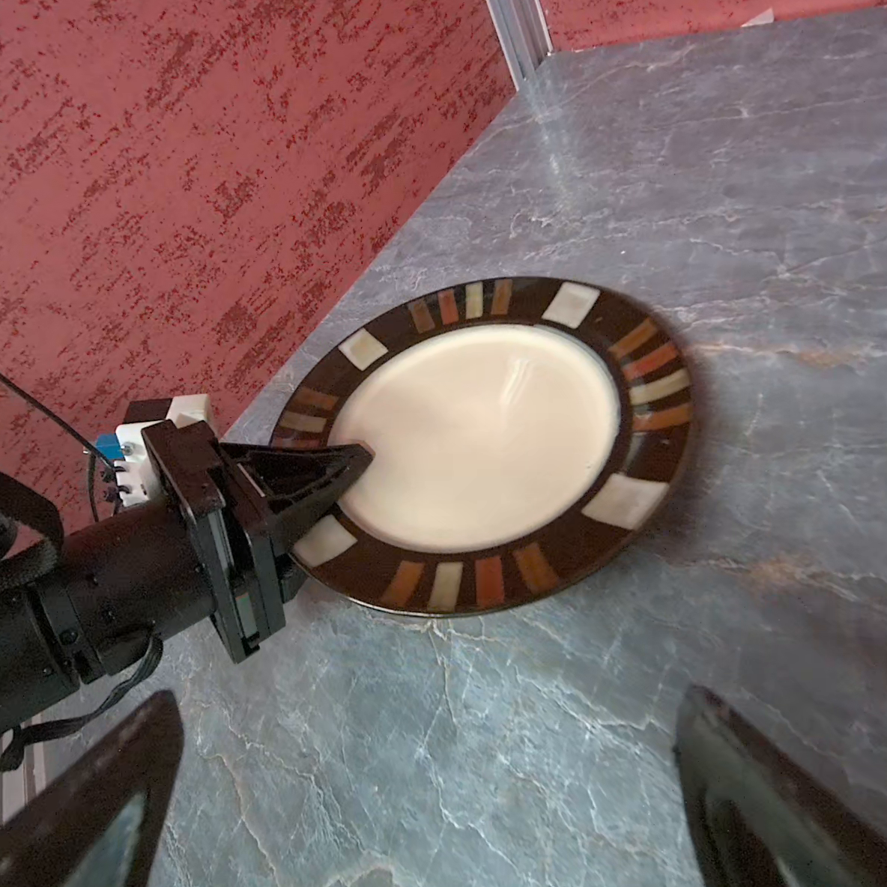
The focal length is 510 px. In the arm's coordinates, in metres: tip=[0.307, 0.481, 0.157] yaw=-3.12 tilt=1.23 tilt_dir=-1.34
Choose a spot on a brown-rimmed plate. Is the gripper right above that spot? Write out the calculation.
Brown-rimmed plate: at (477, 440)
Where the gripper would land: (606, 803)
Offset right in the picture ≈ -0.026 m
Offset up in the picture ≈ 0.157 m
Picture right, in the arm's axes = (cos(yaw), sin(yaw)) = (cos(-3.12), sin(-3.12)) = (-1.000, -0.022)
Picture up, in the arm's axes = (-sin(yaw), cos(yaw)) = (0.022, -1.000)
Move = offset right · picture right + offset up · picture up = -0.026 · (-1.000, -0.022) + 0.157 · (0.022, -1.000) = (0.029, -0.156) m
New position = tip + move = (0.307, 0.481) + (0.029, -0.156) = (0.336, 0.325) m
Length of the move = √(0.029² + (-0.156)²) = 0.159 m
Lined up (within 0.02 m)? 0.159 ≥ 0.02, so no
